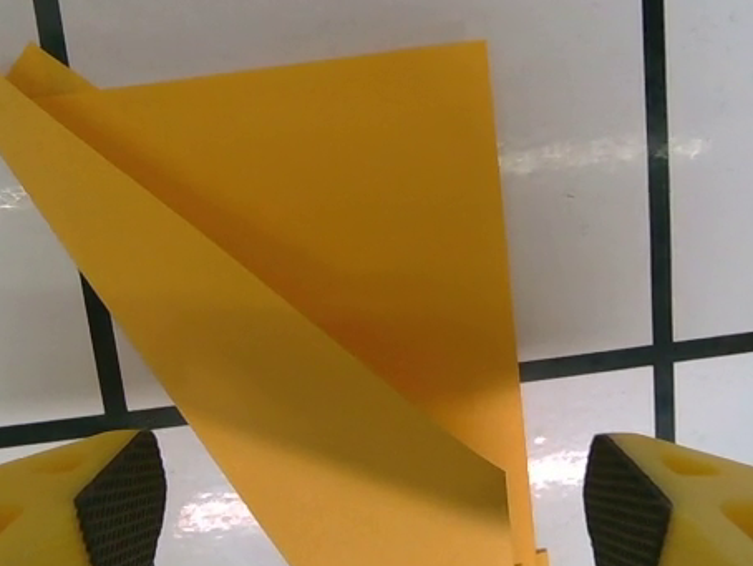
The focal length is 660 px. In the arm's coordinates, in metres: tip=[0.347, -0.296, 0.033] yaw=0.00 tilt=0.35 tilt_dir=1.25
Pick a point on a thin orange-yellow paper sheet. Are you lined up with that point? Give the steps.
Thin orange-yellow paper sheet: pixel (286, 228)
Spot straight below the gripper: (368, 434)
Error right in the image ≈ -0.012 m
Error up in the image ≈ 0.031 m
Image right, in the arm's axes = (cos(yaw), sin(yaw)) = (cos(0.00), sin(0.00)) = (1.000, 0.000)
Image up, in the arm's axes = (-sin(yaw), cos(yaw)) = (0.000, 1.000)
Move = error right × image right + error up × image up = -0.012 × (1.000, 0.000) + 0.031 × (0.000, 1.000) = (-0.012, 0.031) m
Target = tip + move = (0.347, -0.296) + (-0.012, 0.031) = (0.335, -0.265) m
Length of the move = √((-0.012)² + 0.031²) = 0.033 m
Lined up (within 0.02 m)? 0.033 ≥ 0.02, so no
